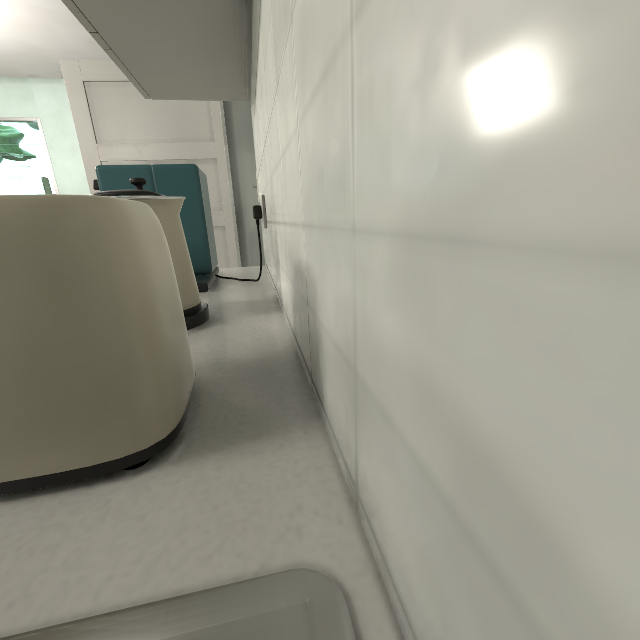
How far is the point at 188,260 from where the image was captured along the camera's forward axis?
1.857 feet

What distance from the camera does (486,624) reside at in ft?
0.263

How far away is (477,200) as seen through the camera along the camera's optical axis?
68 millimetres

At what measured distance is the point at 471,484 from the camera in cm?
8.1

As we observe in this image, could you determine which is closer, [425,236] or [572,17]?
[572,17]

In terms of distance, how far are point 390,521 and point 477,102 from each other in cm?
15.0

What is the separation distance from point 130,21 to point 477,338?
35.94 inches

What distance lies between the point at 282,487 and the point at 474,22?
23.7cm

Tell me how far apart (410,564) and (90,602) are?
0.154 meters

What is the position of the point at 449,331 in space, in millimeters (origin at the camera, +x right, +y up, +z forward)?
(33, -3, 83)

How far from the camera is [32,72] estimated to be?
2.998 meters

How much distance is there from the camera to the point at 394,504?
13.5 cm

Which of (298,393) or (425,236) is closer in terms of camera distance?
(425,236)

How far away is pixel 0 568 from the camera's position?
176 mm

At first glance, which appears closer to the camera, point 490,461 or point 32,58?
point 490,461

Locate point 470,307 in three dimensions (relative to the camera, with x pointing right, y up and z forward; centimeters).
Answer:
(3.4, 0.3, 7.4)

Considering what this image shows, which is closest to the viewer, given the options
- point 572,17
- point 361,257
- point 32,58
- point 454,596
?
point 572,17

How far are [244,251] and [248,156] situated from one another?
1.289ft

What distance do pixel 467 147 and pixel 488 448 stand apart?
0.065 m

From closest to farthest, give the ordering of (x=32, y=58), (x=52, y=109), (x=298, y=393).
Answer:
(x=298, y=393) < (x=32, y=58) < (x=52, y=109)

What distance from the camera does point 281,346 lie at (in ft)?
1.521

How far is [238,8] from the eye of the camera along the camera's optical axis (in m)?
0.619

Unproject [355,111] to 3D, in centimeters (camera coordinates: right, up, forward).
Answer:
(1.4, 8.5, 13.4)
